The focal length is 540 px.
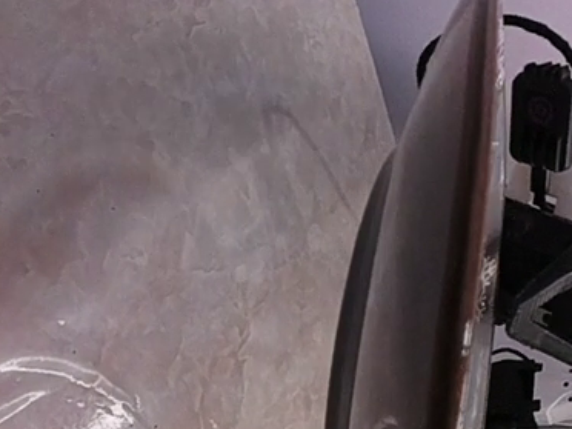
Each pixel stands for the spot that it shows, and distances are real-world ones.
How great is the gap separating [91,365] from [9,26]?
0.19 metres

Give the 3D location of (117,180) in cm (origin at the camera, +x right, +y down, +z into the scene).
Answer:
(-9.9, -1.9, 31.0)

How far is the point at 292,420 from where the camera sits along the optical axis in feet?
1.37

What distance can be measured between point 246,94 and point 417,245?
37.1cm

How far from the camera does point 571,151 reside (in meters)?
0.25

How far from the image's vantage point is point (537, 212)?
10.09 inches

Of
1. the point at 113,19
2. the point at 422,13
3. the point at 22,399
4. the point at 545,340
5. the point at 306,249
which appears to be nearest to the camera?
the point at 22,399

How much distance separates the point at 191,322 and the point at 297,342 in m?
0.12

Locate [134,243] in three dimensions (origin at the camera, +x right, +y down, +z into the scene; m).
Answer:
(-0.090, 0.017, 0.316)

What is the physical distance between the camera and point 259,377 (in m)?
0.39

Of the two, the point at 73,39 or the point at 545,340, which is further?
the point at 73,39

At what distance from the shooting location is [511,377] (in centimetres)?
56.6

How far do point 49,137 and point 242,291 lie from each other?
0.18m

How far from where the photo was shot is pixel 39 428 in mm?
243

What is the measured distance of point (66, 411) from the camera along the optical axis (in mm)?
258

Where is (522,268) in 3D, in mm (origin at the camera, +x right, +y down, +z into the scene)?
(115, 27, 248)

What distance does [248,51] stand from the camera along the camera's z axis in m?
0.43

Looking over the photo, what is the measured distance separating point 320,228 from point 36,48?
0.30m

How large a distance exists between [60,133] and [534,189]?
26.0cm

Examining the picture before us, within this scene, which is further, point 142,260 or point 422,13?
point 422,13

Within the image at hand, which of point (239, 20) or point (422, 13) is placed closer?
point (239, 20)

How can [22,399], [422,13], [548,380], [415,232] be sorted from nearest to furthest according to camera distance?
[415,232] < [22,399] < [548,380] < [422,13]

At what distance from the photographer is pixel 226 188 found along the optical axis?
0.39 meters
